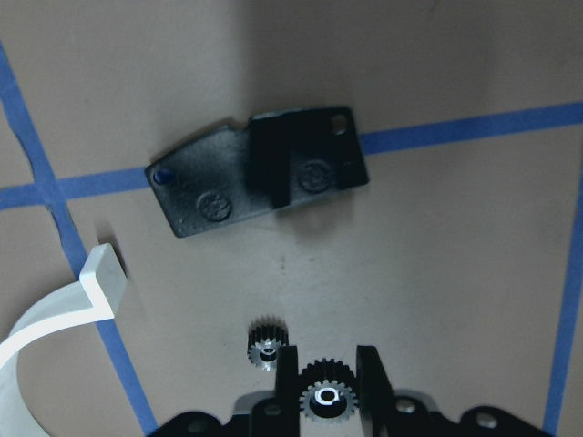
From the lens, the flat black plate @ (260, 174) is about 17.1cm away.
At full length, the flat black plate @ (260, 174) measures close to 8.6cm.
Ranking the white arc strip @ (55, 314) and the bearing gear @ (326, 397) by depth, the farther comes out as the white arc strip.
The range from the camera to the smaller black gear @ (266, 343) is 20.6cm.
